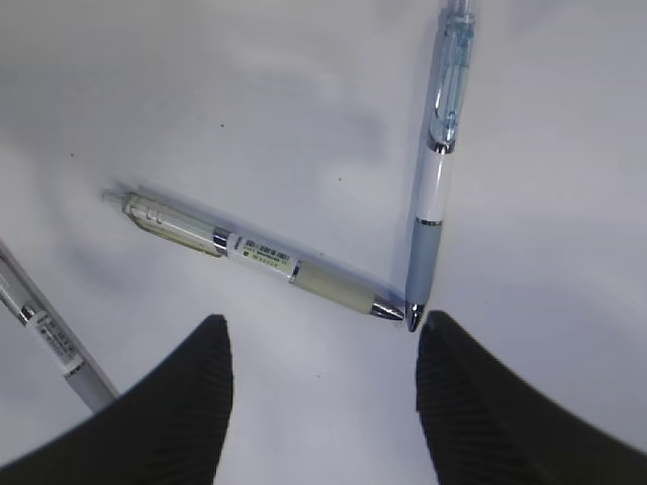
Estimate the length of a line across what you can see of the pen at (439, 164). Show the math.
Real span ≈ 1.2 cm
Edges: (423, 162), (451, 167)
Span in the image = sqrt((451 - 423)^2 + (167 - 162)^2) = 28 px
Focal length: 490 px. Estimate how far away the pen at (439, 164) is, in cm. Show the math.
Depth = focal length * real span / span in the image = 490 * 1.2 / 28 = 21.0 cm
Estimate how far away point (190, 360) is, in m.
0.093
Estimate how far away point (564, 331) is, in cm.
23.4
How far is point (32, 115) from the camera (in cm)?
23.0
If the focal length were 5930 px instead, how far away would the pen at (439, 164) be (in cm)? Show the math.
Depth = focal length * real span / span in the image = 5930 * 1.2 / 28 = 254.1 cm
